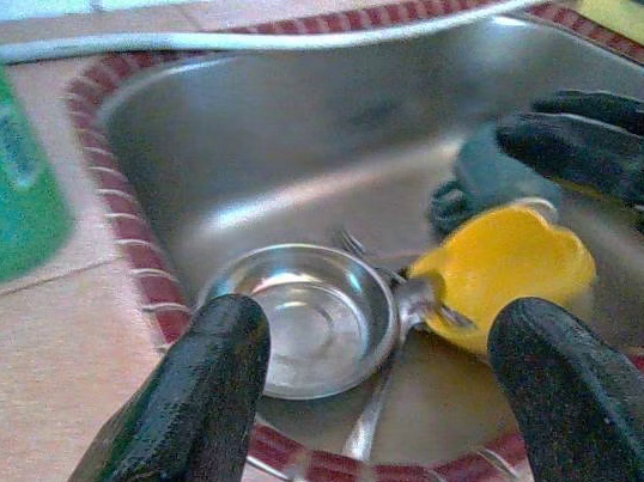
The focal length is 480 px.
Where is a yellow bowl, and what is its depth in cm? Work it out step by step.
Pixel: (505, 256)
Endpoints: (447, 304), (572, 232)
Apparent size = √((572 - 447)² + (304 - 232)²) = 144 px
True size ≈ 9.8 cm
Depth = focal length · true size / apparent size = 480 · 9.8 / 144 = 32.7 cm
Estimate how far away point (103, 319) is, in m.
0.17
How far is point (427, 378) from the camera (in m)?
0.34
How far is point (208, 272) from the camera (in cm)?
38.0
